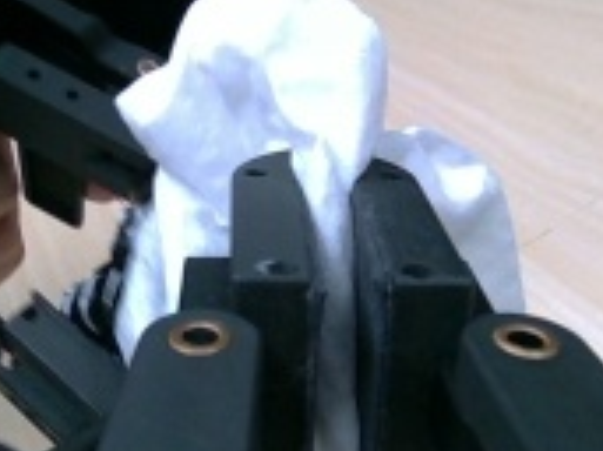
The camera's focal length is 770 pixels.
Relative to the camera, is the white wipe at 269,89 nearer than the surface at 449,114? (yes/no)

Yes

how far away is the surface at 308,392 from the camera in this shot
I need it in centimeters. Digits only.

7.9

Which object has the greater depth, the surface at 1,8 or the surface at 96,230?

surface at 96,230

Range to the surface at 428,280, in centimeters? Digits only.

7.4

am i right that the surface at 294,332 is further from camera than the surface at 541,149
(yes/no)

No

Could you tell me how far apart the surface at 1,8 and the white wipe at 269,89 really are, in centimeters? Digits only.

9.9

